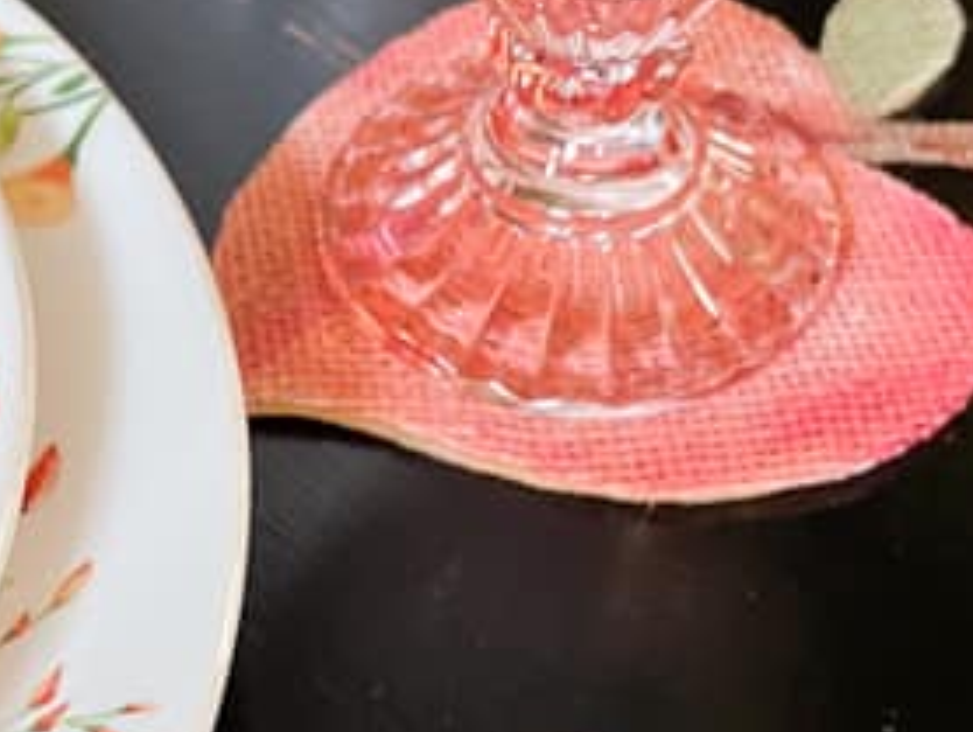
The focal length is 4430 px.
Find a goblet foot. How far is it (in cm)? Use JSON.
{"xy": [582, 257], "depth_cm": 46.8}
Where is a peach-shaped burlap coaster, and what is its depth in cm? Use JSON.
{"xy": [663, 453], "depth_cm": 45.1}
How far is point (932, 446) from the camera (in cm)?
45.5
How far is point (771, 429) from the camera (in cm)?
45.4
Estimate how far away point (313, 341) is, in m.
0.461
